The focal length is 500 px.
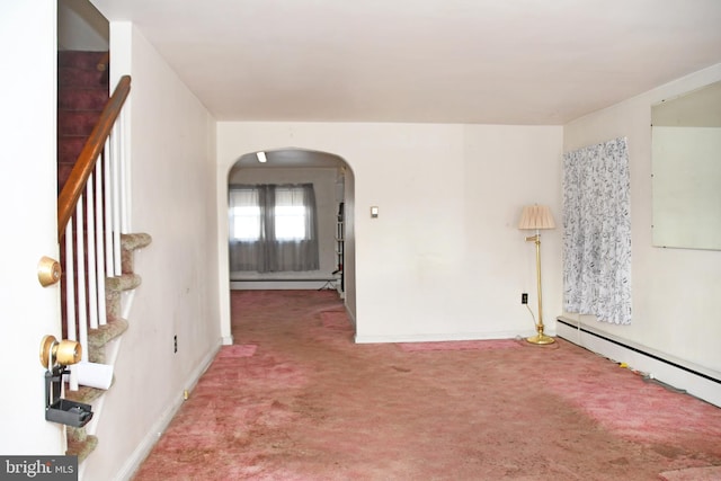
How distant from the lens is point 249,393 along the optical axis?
3.73 m

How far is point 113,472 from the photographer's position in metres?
2.27

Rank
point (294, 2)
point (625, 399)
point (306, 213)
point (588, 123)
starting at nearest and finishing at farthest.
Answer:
point (294, 2) < point (625, 399) < point (588, 123) < point (306, 213)

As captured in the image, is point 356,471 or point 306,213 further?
point 306,213

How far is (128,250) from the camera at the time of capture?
245 centimetres

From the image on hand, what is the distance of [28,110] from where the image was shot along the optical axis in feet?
2.82

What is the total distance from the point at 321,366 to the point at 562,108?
327 centimetres

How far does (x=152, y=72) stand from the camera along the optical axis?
2.96m

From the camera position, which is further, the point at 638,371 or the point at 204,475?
the point at 638,371

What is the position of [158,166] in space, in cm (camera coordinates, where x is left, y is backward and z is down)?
(124, -306, -45)

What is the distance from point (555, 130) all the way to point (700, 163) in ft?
6.83

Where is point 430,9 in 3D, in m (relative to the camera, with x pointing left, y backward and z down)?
(-0.35, -2.46, -1.13)

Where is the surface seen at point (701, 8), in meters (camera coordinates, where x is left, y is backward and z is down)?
(-1.69, -2.48, -1.15)

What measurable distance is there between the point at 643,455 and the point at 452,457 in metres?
1.03

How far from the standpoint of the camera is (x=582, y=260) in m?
4.97

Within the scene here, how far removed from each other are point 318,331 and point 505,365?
2369 mm

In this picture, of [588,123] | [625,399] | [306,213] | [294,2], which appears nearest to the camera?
[294,2]

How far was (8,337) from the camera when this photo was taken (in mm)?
825

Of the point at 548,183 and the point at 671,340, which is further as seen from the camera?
the point at 548,183

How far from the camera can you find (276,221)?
10.0 meters

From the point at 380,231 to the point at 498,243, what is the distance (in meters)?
1.32

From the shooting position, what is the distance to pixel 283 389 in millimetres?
3836

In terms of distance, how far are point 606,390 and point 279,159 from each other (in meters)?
6.16
